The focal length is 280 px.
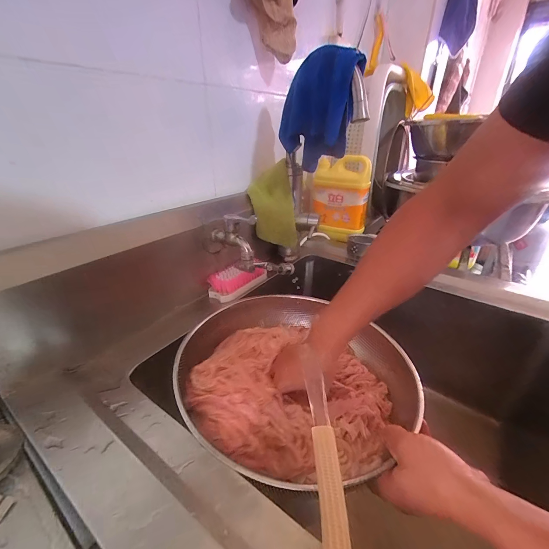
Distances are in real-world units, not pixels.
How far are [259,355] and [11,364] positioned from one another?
0.298 m

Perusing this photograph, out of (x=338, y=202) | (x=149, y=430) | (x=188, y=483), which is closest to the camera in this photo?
(x=188, y=483)

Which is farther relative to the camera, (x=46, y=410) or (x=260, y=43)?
(x=260, y=43)

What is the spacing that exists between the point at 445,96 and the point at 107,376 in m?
2.028

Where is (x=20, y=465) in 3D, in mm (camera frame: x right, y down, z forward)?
(-252, 190, 280)

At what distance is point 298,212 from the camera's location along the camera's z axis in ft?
2.101

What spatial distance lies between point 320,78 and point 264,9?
139 mm

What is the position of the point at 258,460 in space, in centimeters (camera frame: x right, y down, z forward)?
(-1.9, 22.6, 34.2)

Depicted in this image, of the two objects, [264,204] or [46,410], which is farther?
[264,204]

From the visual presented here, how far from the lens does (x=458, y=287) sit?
0.552 m

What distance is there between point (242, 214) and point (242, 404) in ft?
1.156

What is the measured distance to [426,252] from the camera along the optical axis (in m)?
0.335

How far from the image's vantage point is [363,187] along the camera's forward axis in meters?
0.723

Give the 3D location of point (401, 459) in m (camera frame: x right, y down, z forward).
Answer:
(0.125, 0.182, 0.278)

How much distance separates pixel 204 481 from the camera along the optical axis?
0.256 m

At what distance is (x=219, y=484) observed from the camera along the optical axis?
10.02 inches

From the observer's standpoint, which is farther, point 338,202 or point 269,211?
point 338,202

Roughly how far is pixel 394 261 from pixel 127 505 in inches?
13.87

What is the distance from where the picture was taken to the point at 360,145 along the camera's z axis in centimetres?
80.1

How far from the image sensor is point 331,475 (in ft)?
0.726

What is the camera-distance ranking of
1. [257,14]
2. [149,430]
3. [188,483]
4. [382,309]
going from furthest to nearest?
1. [257,14]
2. [382,309]
3. [149,430]
4. [188,483]

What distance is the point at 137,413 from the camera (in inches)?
12.49

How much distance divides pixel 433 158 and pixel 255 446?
2.836ft
